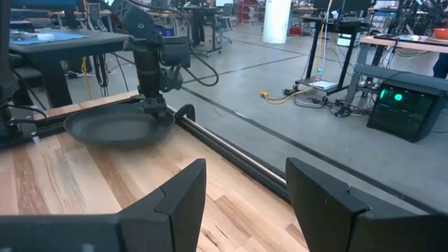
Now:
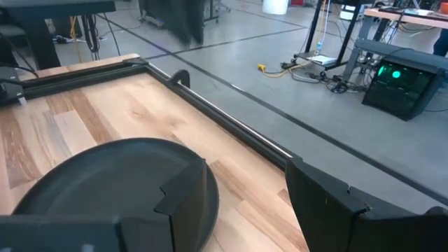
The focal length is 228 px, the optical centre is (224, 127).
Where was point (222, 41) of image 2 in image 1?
[225, 71]
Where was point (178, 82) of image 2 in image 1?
[184, 116]
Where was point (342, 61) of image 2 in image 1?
[343, 85]
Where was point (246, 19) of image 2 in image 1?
[247, 49]
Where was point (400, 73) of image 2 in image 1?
[402, 96]
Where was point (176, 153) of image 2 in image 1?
hidden
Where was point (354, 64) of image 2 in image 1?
[355, 88]
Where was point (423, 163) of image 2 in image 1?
[437, 187]
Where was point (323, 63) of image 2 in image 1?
[325, 88]
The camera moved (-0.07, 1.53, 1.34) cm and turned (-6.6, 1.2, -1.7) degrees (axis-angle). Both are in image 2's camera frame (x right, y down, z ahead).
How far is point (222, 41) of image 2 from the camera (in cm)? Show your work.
Match in image 1: (225, 71)
Lens distortion: small
With the camera's turn undone = (225, 71) rotated by (6.6, -1.2, 1.7) degrees = (222, 42)
Disparity in y = 42 - 41 = 1 px, too small to triangulate
Estimated depth ~ 401.0 cm
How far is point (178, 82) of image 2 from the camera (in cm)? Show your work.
Match in image 1: (184, 116)
Lens distortion: small
With the camera's turn undone = (184, 116) rotated by (6.6, -1.2, 1.7) degrees = (179, 88)
Disparity in y = 88 - 82 = 6 px, too small to triangulate
Estimated depth ~ 62.4 cm
